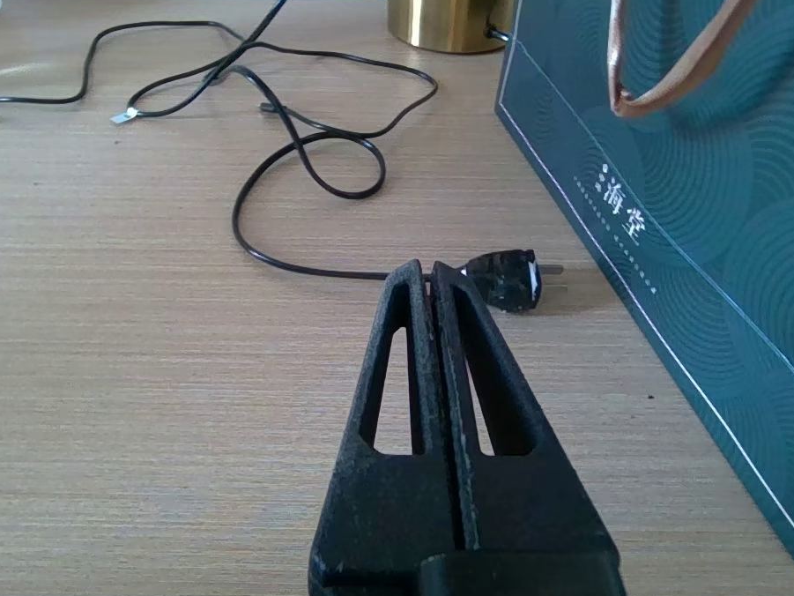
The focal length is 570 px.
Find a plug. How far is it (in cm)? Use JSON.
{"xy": [504, 272], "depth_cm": 28.9}
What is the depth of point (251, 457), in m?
0.244
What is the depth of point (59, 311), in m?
0.298
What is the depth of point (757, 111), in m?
0.197
